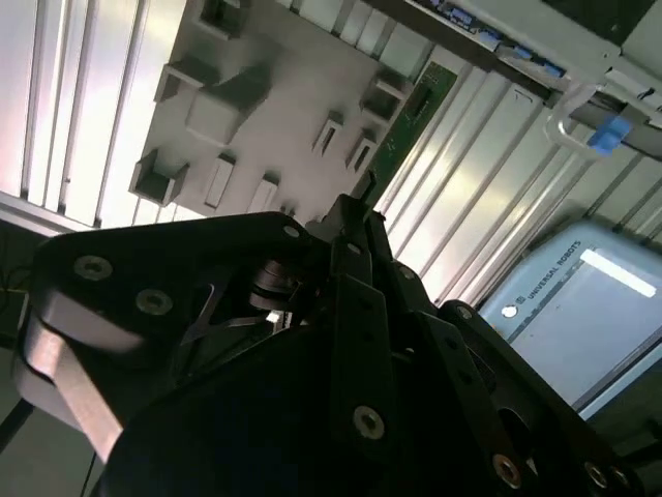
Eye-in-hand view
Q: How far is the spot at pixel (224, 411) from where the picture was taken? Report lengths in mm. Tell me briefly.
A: Roughly 64 mm.
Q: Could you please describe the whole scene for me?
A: A dark gripper reaches over a ridged metallic work surface. A grey plate with raised holders sits on that surface, with a slim green board near its edge. A light-coloured device with a screen lies off to the right, and a clear bent piece with a blue part is near the upper right.
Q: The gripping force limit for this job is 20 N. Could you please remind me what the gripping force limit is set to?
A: It is 20 N.
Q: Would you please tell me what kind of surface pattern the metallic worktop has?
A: It has long, straight parallel grooves running across it.
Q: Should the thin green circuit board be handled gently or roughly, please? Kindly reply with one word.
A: Gently
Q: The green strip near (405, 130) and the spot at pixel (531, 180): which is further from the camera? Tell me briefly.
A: The spot at pixel (531, 180) is the more distant one.
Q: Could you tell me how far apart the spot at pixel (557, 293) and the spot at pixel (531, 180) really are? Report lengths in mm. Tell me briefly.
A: 130 mm or so.
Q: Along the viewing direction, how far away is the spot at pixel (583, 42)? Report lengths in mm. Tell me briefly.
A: It's roughly 203 mm from the lens.
